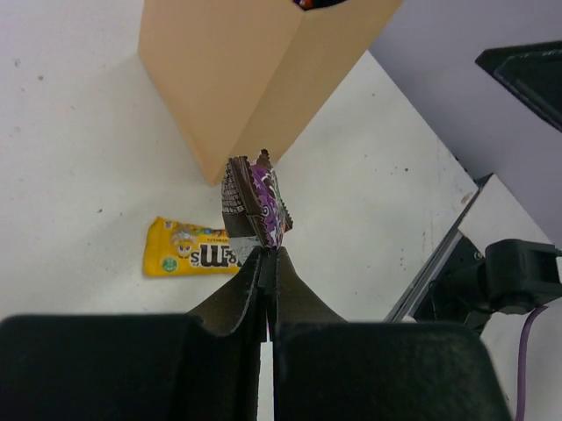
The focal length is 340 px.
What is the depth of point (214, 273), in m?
0.380
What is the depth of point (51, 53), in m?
0.396
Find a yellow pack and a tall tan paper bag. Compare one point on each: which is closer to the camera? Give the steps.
Yellow pack: pixel (180, 249), depth ~ 36.7 cm
Tall tan paper bag: pixel (242, 70), depth ~ 26.7 cm
Compare the depths: 26.7 < 36.7
Answer: tall tan paper bag
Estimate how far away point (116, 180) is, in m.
0.379
